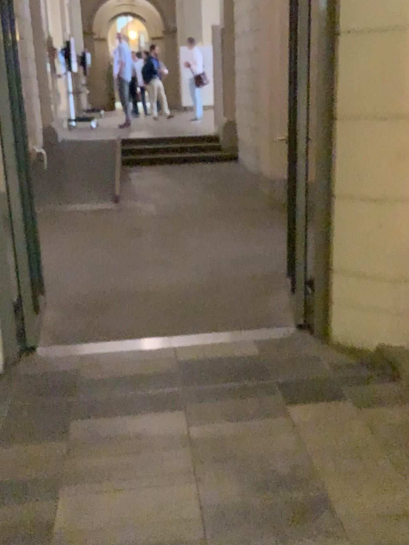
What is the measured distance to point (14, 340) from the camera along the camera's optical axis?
3.54m

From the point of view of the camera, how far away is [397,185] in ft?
10.5

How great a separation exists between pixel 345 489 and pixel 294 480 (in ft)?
0.62

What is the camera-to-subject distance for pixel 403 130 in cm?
313

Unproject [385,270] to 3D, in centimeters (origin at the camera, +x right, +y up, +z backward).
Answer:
(93, 1, -334)

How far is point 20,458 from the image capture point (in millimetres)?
2629

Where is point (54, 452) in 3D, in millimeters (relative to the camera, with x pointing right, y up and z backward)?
(-599, -719, -2664)

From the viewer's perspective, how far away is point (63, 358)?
354cm

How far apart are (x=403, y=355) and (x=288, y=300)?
40.3 inches

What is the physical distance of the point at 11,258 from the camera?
3.47 meters

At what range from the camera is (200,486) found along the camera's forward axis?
243 cm

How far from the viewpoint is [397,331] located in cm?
342

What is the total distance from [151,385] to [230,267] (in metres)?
1.93

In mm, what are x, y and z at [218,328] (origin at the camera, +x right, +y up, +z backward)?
(82, -329, -3898)

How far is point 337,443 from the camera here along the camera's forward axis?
2.66 metres

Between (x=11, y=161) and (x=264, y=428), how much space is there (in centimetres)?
187

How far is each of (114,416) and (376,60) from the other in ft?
6.73
